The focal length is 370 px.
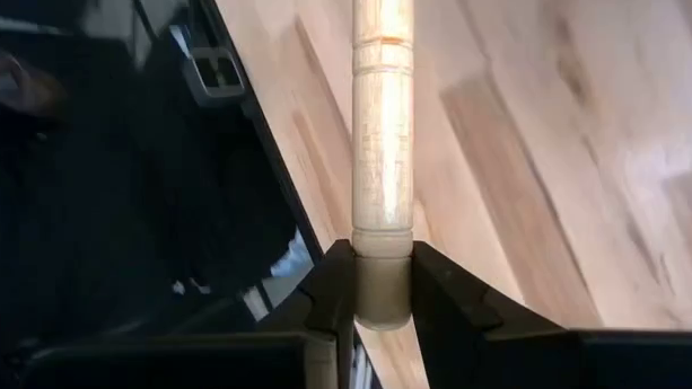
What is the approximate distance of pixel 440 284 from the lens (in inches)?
2.94

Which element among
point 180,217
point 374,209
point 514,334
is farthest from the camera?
point 180,217

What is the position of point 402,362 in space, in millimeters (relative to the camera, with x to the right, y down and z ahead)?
(55, 164, 356)

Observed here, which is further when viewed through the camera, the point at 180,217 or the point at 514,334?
the point at 180,217

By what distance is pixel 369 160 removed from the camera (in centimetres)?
9.8

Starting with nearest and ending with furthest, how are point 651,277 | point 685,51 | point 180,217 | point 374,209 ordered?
point 374,209 → point 685,51 → point 651,277 → point 180,217

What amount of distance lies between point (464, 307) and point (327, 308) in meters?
0.03

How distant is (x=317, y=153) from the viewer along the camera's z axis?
35.0cm

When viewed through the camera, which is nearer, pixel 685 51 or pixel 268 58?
pixel 685 51

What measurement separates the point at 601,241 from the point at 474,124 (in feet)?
0.35

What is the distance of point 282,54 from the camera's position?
34.3cm

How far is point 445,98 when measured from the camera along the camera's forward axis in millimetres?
258

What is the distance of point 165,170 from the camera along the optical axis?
55.3 cm

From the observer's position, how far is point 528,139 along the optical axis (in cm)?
23.2

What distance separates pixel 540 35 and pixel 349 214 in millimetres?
209

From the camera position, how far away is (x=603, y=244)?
221 millimetres

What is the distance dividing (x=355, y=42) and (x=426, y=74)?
175 mm

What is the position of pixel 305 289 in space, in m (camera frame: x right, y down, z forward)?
(-0.008, 0.019, 0.074)

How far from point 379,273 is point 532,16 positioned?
199mm

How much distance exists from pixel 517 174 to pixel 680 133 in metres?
0.08

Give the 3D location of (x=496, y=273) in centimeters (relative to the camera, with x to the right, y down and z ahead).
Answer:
(11.2, 5.9, 27.0)

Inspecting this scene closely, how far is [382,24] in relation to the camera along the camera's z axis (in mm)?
97
